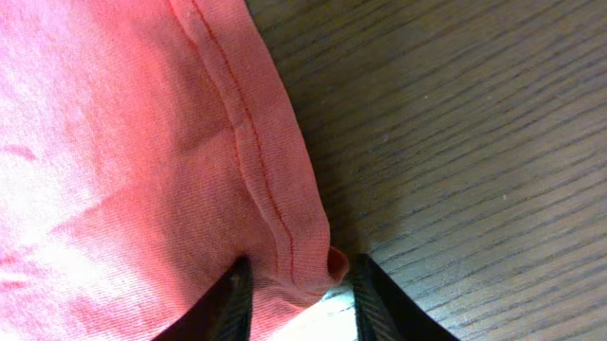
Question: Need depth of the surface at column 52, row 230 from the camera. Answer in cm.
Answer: 9.7

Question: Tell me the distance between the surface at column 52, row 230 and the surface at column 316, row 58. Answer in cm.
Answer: 9.8

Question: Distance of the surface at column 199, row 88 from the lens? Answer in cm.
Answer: 8.6

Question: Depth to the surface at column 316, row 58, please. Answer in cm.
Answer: 8.6

